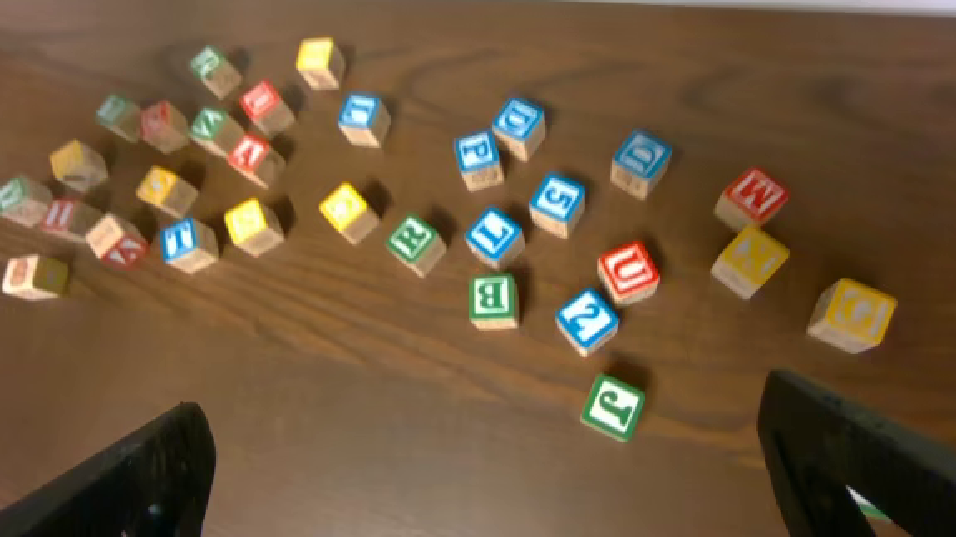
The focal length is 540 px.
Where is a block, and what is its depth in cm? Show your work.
Position in the image: (855, 306)
Edge pixels: (838, 348), (863, 287)
Size in the image = √((863 − 838)² + (348 − 287)²) = 66 px
Real size ≈ 4.1 cm
Depth = focal length × real size / size in the image = 540 × 4.1 / 66 = 33.5 cm
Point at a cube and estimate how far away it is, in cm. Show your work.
Position in the image: (755, 197)
Edge pixels: (726, 226), (772, 180)
Size in the image = √((772 − 726)² + (226 − 180)²) = 65 px
Real size ≈ 4.1 cm
Depth = focal length × real size / size in the image = 540 × 4.1 / 65 = 34.1 cm
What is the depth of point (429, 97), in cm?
47.3
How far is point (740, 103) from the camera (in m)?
0.409
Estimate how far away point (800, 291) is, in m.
0.352
